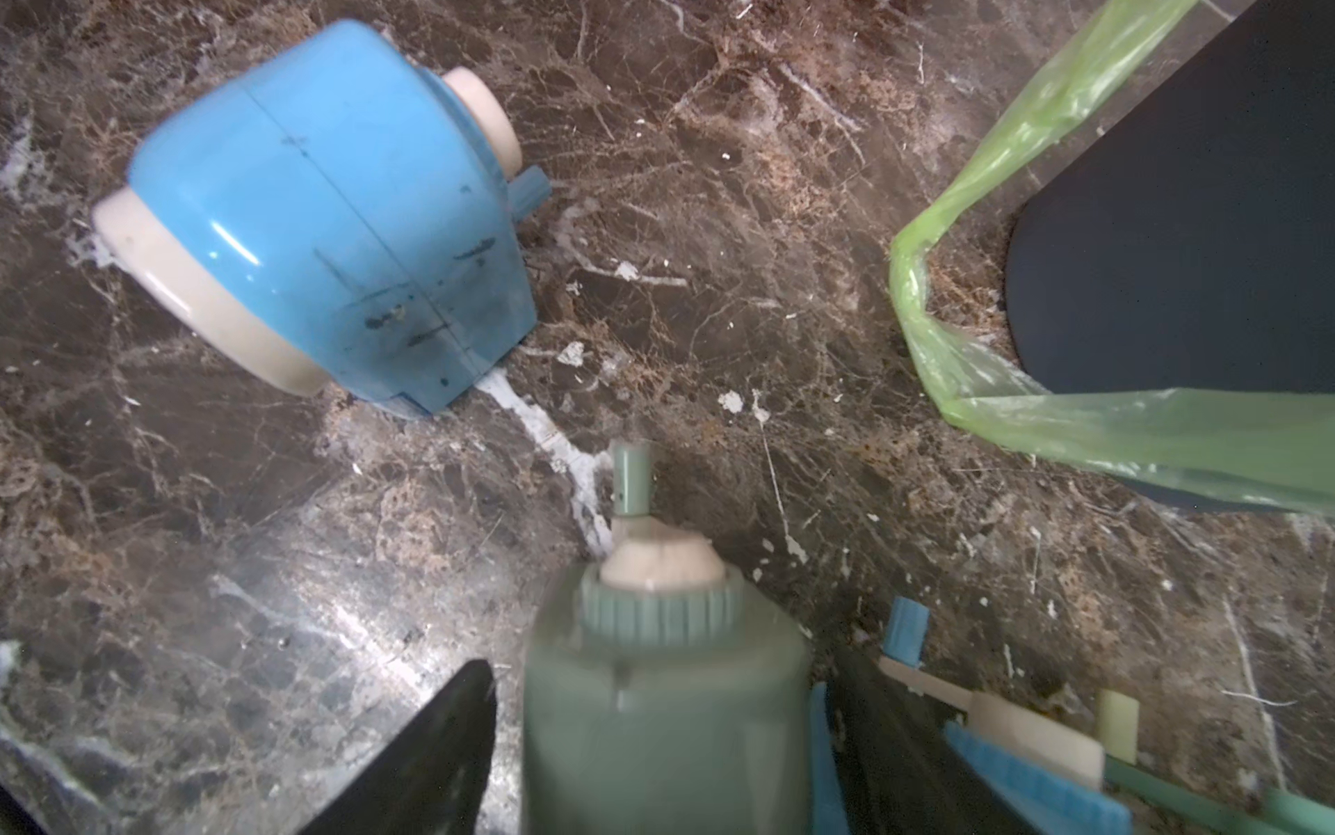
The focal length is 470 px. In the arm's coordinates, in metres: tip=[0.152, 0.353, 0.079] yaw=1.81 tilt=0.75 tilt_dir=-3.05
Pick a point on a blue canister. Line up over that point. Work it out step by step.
Blue canister: pixel (313, 218)
Going straight down, the gripper lands at: (641, 633)
Offset right in the picture ≈ -0.073 m
Offset up in the picture ≈ 0.081 m
Picture right, in the arm's axes = (cos(yaw), sin(yaw)) = (cos(1.81), sin(1.81)) = (-0.237, 0.972)
Picture up, in the arm's axes = (-sin(yaw), cos(yaw)) = (-0.972, -0.237)
Move = offset right × picture right + offset up × picture up = -0.073 × (-0.237, 0.972) + 0.081 × (-0.972, -0.237) = (-0.061, -0.090) m
Target = tip + move = (0.152, 0.353) + (-0.061, -0.090) = (0.091, 0.263) m
Length of the move = √((-0.061)² + (-0.090)²) = 0.109 m
Lined up before moving (within 0.02 m)? 0.109 ≥ 0.02, so no
